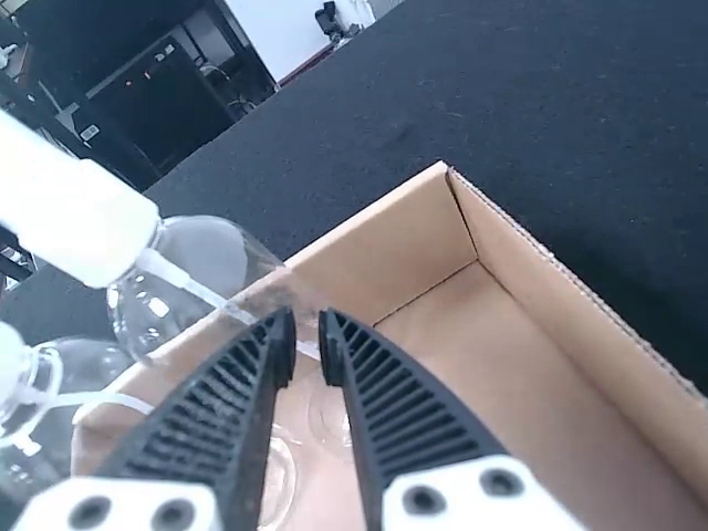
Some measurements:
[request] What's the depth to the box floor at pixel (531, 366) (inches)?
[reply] Depth: 6.2 in.
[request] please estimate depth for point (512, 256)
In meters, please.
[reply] Roughly 0.149 m from the viewpoint.
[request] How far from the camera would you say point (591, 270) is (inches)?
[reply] Depth: 6.7 in.
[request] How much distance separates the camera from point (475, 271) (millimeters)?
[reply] About 186 mm from the camera.
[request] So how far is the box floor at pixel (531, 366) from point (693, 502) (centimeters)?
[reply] About 5.2 cm.
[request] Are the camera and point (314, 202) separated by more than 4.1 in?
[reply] Yes.
